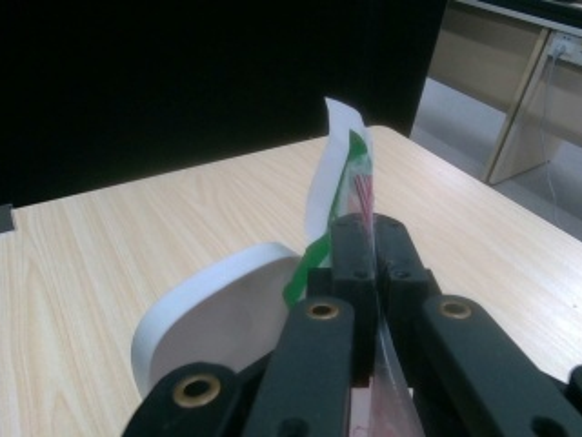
Of the spot at [233, 88] and the spot at [451, 137], the one nearer the lens is the spot at [233, 88].
Of the spot at [301, 221] and the spot at [175, 108], the one nearer the lens is the spot at [301, 221].
The estimated distance from the spot at [301, 221] to the spot at [233, 88] is 38.9 centimetres.
The spot at [230, 102] is at a depth of 73.0 centimetres.
The image puts the spot at [10, 365] at a depth of 29.6 centimetres.
From where the picture was taken, the spot at [293, 223] is about 43.4 centimetres away.
